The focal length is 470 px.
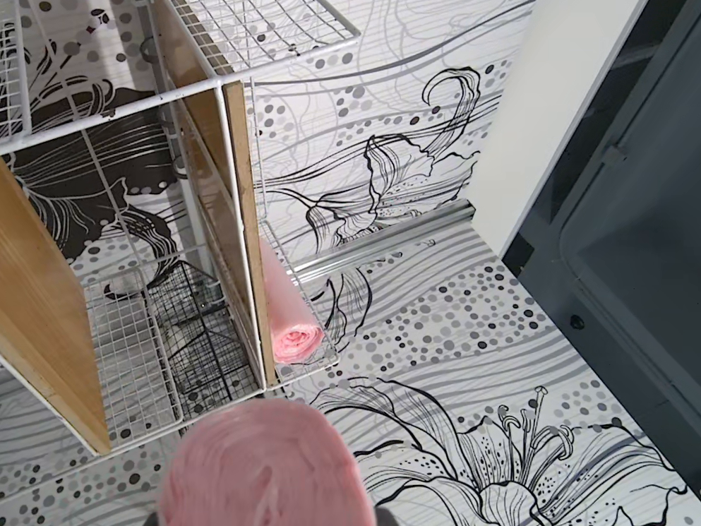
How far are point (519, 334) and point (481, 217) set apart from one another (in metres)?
0.316

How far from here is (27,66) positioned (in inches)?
16.51

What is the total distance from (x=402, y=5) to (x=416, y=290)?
45.5 centimetres

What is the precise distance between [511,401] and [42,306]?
682 mm

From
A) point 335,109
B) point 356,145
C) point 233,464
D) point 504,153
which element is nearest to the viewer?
point 233,464

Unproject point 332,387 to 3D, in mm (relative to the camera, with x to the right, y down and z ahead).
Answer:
(-35, 186, 770)

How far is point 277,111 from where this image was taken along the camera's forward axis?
24.10 inches

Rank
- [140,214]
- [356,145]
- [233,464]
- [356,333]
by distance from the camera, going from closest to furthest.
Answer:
[233,464], [140,214], [356,145], [356,333]

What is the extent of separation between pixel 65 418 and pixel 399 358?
568 millimetres

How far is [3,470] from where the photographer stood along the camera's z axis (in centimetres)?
63.6

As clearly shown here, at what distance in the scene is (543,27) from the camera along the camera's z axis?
768 millimetres

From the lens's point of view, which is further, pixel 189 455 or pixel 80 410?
pixel 80 410

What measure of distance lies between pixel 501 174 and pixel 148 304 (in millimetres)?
713

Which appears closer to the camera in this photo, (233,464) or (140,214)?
(233,464)

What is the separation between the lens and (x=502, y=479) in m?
0.726

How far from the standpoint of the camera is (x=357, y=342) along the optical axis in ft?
2.699

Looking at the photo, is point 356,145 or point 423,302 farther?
point 423,302

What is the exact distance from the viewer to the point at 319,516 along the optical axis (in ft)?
0.265

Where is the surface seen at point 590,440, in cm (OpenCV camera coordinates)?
(33.5, 24.1, 77.5)

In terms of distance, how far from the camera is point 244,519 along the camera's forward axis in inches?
3.09

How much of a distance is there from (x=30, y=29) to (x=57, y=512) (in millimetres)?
597

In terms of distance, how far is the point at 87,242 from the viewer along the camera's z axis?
1.989 feet

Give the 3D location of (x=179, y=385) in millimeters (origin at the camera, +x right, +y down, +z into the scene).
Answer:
(-269, 179, 707)
